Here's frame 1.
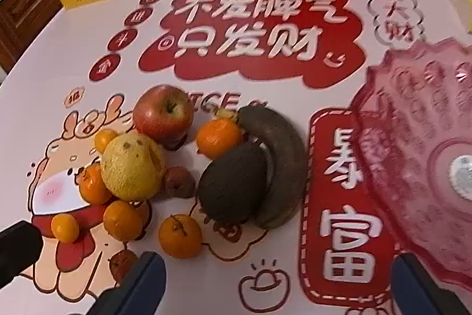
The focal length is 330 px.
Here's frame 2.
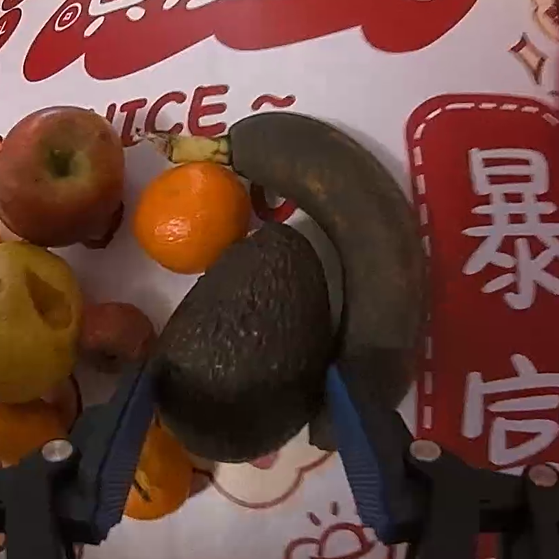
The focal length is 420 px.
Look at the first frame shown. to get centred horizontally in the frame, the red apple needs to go right.
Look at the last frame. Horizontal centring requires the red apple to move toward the right.
